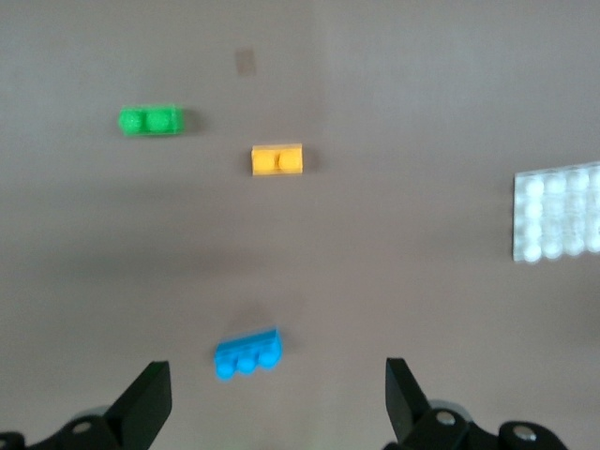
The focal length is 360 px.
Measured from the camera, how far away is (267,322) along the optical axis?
557 mm

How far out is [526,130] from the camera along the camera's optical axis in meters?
0.494

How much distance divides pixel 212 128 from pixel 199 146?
3.0 cm

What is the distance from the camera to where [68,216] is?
49.7 cm

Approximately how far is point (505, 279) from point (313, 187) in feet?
1.087

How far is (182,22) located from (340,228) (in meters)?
0.332

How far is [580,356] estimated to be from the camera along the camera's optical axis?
0.602 metres

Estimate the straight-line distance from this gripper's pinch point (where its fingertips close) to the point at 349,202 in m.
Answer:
0.368

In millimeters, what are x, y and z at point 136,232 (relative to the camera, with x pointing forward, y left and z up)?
(509, 234, -5)

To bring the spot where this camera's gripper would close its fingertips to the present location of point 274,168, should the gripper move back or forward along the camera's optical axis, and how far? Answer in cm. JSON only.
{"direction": "forward", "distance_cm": 28.5}

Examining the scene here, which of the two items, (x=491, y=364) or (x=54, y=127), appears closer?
(x=54, y=127)

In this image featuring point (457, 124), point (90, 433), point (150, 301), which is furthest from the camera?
point (150, 301)

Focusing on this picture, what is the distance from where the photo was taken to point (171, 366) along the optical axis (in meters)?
0.571

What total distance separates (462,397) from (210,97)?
0.620 m

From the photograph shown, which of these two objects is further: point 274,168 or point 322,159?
point 322,159

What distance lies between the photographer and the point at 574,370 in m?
0.609

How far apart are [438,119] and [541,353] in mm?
429

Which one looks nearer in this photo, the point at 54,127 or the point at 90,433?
the point at 90,433

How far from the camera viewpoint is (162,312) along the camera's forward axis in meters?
0.545

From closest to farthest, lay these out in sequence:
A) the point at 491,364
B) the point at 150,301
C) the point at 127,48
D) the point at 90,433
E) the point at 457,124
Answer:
the point at 90,433, the point at 127,48, the point at 457,124, the point at 150,301, the point at 491,364

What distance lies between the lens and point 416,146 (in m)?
0.493

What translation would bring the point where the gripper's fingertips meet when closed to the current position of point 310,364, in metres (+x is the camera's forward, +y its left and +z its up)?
(0.418, -0.023, -0.155)

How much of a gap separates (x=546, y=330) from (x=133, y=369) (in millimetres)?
665

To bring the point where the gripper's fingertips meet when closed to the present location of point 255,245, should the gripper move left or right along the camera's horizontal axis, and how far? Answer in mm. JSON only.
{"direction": "left", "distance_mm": 58}

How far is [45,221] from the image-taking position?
49.8 centimetres

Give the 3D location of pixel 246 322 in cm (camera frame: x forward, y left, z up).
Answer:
(55.6, 8.7, -14.2)

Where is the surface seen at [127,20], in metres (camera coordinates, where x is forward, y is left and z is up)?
(0.435, 0.211, 0.252)
